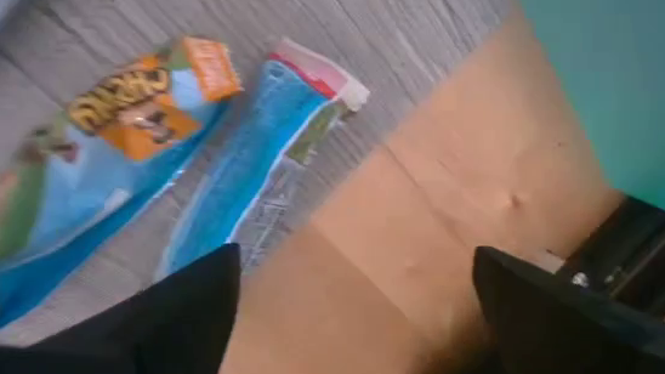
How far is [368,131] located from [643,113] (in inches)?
5.08

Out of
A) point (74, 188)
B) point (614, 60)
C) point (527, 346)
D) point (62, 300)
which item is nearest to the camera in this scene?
point (527, 346)

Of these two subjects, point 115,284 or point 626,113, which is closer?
point 115,284

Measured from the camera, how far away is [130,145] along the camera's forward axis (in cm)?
11.7

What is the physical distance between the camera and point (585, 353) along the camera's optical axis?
0.065 meters

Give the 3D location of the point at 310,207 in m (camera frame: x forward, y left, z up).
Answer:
(0.158, 0.009, -0.008)

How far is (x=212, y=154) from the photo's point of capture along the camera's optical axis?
0.139 meters

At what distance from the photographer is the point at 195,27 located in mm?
130

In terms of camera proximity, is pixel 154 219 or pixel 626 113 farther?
pixel 626 113

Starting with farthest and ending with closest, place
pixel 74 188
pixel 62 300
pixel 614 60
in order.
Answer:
pixel 614 60 → pixel 62 300 → pixel 74 188

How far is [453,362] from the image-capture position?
20.1 cm

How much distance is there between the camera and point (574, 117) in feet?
0.609

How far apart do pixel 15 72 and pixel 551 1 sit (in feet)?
0.660

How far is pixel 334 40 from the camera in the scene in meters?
0.145

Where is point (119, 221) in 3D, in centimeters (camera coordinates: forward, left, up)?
(12.7, 7.0, -1.1)

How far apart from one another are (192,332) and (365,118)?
107mm

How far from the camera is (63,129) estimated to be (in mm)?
112

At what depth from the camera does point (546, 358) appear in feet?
0.248

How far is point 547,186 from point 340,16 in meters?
0.128

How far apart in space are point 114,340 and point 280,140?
87 millimetres

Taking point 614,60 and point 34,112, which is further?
point 614,60

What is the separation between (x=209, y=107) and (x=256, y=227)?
5.3 cm

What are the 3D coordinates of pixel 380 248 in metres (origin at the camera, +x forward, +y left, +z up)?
(0.172, -0.021, -0.027)
